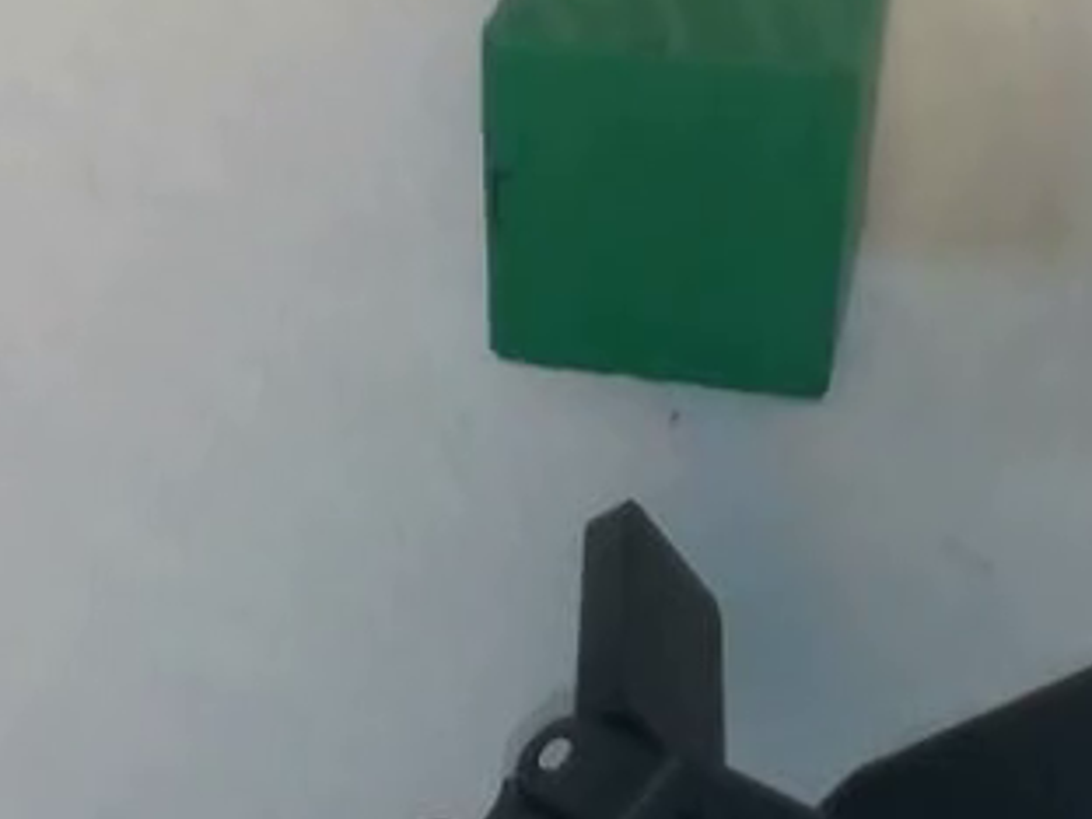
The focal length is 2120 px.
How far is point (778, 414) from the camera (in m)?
0.358
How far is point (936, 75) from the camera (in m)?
0.316
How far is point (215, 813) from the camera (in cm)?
44.5
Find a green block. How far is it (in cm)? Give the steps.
Position in the image: (680, 141)
Opposite edges: (484, 122), (866, 166)
Apparent span = √((866 − 484)² + (166 − 122)²) = 385 px
True span ≈ 5.0 cm
Depth = focal length × true span ÷ apparent span = 2120 × 5.0 ÷ 385 = 27.5 cm
